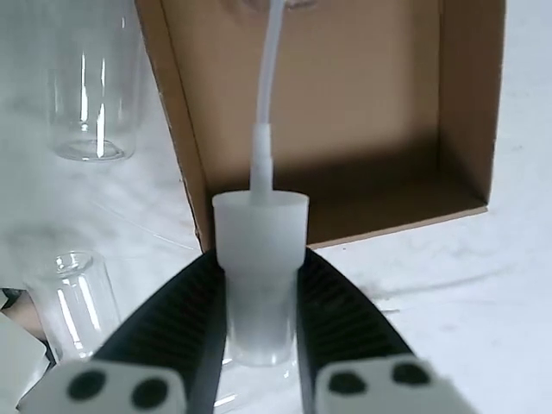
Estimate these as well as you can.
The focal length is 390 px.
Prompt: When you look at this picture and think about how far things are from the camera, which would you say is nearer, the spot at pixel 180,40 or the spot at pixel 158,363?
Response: spot at pixel 158,363

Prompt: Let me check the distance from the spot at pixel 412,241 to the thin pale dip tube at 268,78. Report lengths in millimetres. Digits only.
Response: 152

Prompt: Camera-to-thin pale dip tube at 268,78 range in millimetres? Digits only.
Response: 222

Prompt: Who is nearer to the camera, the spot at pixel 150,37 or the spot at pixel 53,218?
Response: spot at pixel 150,37

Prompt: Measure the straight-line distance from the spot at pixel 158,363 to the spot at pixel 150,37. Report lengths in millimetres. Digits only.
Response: 132

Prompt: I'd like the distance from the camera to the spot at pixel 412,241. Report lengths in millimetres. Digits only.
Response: 280

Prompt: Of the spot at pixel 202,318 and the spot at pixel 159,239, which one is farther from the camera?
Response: spot at pixel 159,239

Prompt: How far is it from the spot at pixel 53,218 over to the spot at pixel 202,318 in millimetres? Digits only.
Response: 179

